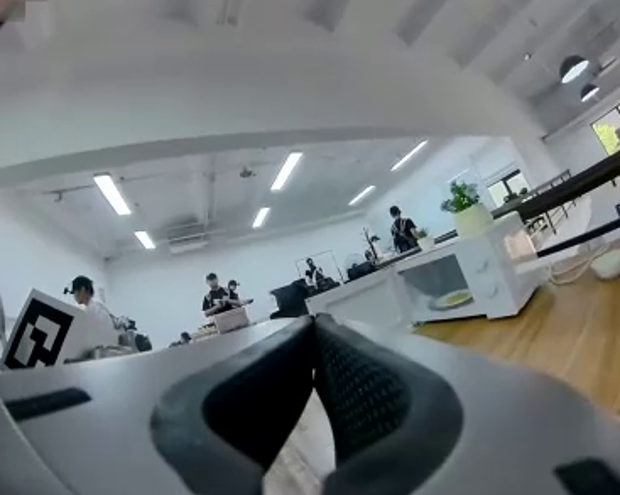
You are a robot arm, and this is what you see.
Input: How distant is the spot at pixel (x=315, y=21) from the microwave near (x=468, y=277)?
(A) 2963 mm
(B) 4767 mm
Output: A
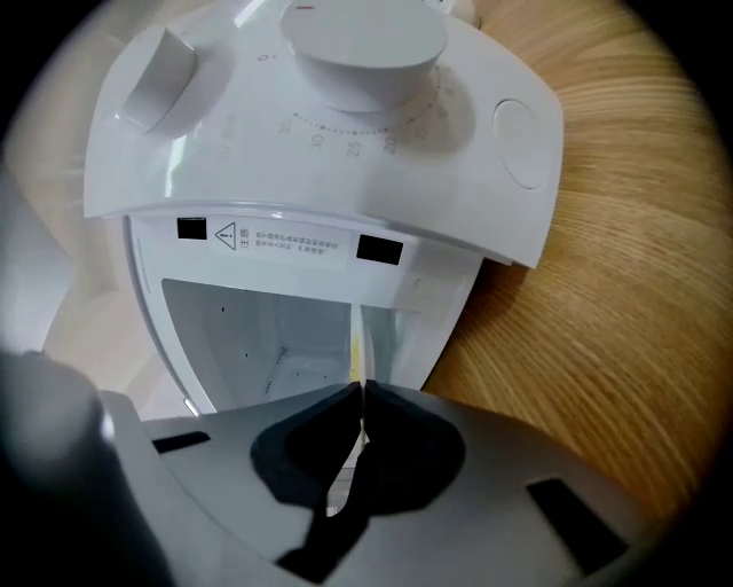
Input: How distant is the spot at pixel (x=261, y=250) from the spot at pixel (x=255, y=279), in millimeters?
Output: 17 mm
